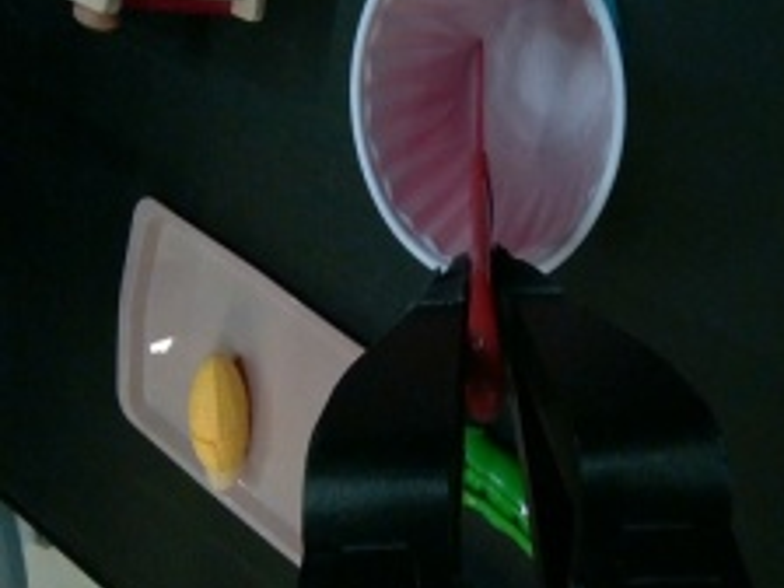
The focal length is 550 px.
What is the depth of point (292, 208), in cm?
35.6
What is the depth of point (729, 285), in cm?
26.9
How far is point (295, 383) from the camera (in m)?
0.373
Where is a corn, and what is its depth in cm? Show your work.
Position in the image: (218, 397)
Edges: (190, 421), (246, 421)
Size in pixels = 246 − 190 = 56 px
Real size ≈ 3.6 cm
Distance = focal length × real size / size in pixels = 550 × 3.6 / 56 = 35.4 cm
